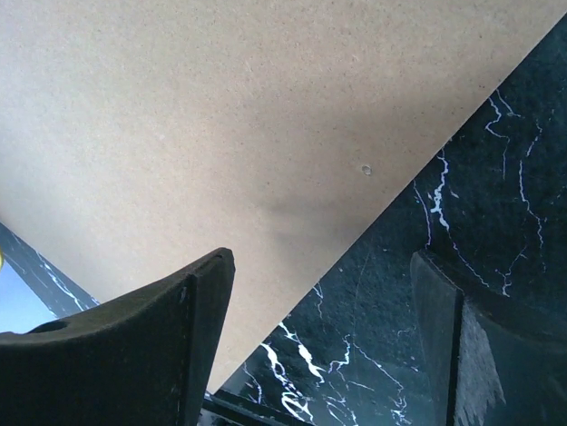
Q1. how far ahead along the gripper direction is the brown board located at 180,117
A1. 5.6 centimeters.

Q2. Measure the sideways offset of the brown board located at 180,117 from the jaws.
A2. Left 5.9 centimeters.

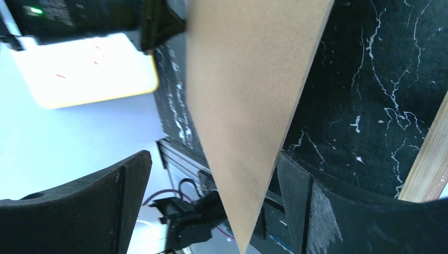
Q3. Measure the sideways offset of the brown backing board located at 427,179 from the jaws.
A3. Right 15.0 centimeters.

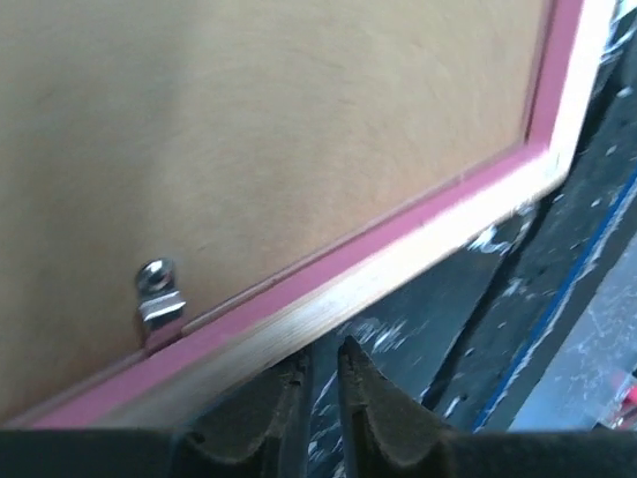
Q4. Measure the sideways offset of the brown backing board located at 88,137 from the jaws.
A4. Left 3.9 centimeters.

